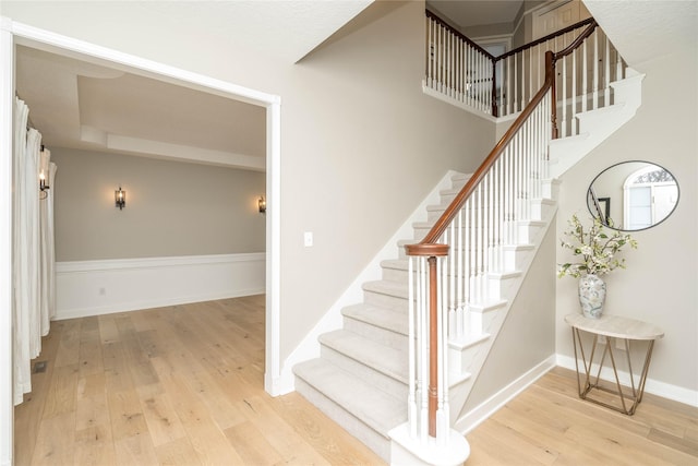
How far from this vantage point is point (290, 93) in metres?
2.61

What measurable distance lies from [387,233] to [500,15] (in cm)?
504

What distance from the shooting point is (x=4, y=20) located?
1.62 m

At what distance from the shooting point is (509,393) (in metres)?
2.53

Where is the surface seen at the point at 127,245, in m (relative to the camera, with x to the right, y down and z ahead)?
(-3.46, 0.19, 5.15)

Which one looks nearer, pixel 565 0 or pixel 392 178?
pixel 392 178

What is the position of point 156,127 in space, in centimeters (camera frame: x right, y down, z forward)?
(-250, -138, 429)

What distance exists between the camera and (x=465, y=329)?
2188 mm

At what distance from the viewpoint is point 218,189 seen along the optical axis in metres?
6.01

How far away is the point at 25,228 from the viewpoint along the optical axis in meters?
2.40

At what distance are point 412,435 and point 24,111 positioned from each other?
338 centimetres

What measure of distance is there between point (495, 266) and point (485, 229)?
0.35m

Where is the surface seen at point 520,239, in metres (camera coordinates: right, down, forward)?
(1.44, 0.05, 2.77)

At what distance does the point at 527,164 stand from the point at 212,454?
123 inches

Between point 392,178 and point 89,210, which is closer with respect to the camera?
point 392,178

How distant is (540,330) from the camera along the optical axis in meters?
2.95

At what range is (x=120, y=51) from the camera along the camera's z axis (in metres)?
1.94

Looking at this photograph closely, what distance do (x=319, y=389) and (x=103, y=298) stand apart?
4302 millimetres

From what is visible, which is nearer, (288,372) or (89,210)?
(288,372)

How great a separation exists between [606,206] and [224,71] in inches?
131

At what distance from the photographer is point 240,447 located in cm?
194

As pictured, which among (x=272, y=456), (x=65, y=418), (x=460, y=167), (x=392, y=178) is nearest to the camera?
(x=272, y=456)

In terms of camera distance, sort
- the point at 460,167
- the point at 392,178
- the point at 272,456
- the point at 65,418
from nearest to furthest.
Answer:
the point at 272,456 → the point at 65,418 → the point at 392,178 → the point at 460,167
